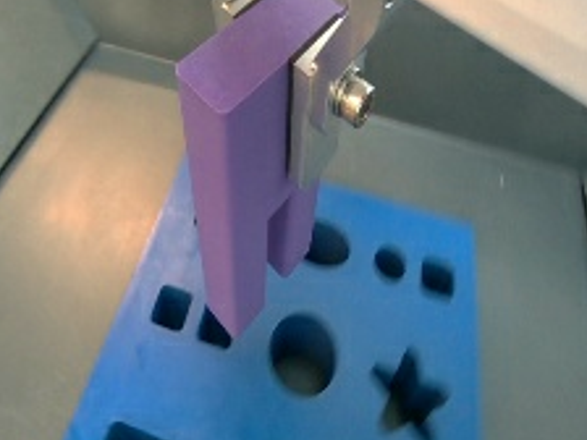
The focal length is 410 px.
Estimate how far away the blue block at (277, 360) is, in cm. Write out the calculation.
Real size ≈ 23.8 cm
Opposite edges: (98, 360), (478, 360)
Size in pixels = 478 - 98 = 380 px
Depth = focal length × real size / size in pixels = 410 × 23.8 / 380 = 25.7 cm
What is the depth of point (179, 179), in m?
0.325
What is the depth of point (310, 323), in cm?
27.5
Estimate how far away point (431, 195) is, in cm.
38.7
